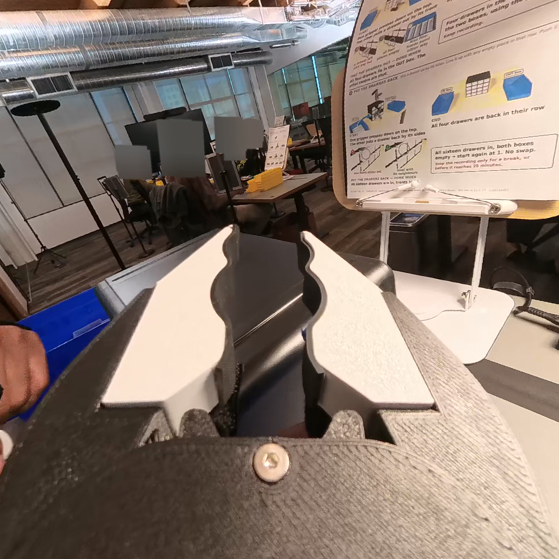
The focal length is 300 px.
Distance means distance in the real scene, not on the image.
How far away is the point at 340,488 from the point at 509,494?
0.030 meters

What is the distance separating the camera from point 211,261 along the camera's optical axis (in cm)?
10.7

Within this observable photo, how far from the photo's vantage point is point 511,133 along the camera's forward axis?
323 mm

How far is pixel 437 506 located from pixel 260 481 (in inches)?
1.10

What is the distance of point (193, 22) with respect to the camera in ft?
14.298

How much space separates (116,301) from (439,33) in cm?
48.1

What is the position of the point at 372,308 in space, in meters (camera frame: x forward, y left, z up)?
(0.091, -0.028, -0.008)

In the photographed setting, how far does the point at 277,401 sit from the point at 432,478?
0.110 m

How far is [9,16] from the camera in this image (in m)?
3.081

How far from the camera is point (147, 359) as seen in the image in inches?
2.85

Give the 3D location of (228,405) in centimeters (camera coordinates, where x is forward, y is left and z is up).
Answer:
(13.5, 2.3, -5.5)

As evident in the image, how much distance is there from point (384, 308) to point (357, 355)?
2.2 cm

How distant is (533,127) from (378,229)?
271.6cm

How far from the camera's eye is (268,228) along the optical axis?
336.1 centimetres

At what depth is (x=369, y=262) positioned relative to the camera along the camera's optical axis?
0.211 metres

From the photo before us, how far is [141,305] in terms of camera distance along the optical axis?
8.7 cm

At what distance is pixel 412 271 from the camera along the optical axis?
2.049 meters

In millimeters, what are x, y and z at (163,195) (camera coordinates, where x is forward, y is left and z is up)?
(2234, 912, 660)
